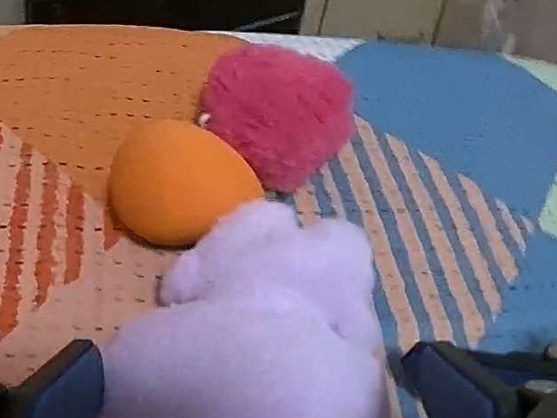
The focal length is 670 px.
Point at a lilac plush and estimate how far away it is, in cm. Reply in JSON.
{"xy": [245, 397], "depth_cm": 14.3}
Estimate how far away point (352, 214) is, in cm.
25.3
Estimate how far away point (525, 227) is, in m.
0.265
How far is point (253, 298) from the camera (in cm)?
15.9
